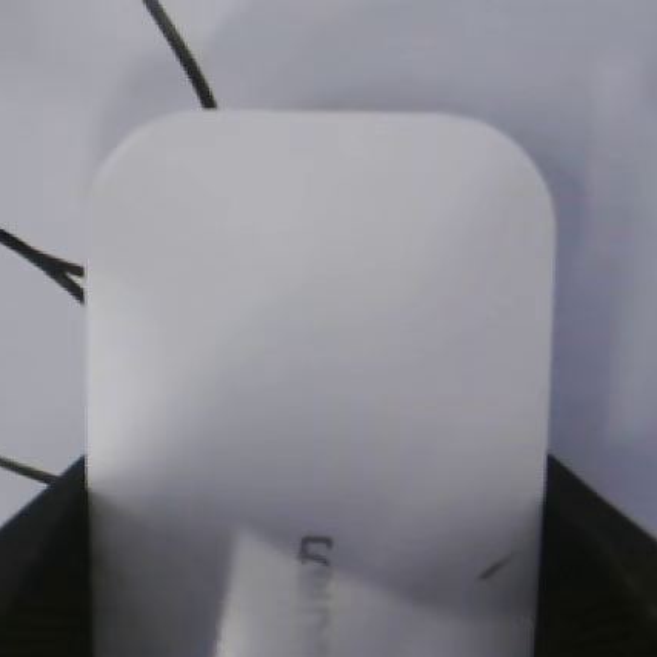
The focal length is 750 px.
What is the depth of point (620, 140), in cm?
13.8
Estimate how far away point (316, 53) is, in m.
0.136
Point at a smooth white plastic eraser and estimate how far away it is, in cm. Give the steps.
Pixel: (319, 288)
Edge pixels: (88, 425), (546, 425)
Span in pixels = 546 - 88 = 458 px
True span ~ 6.2 cm
Depth = focal length * true span / span in pixels = 750 * 6.2 / 458 = 10.2 cm
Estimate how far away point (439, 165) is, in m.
0.098
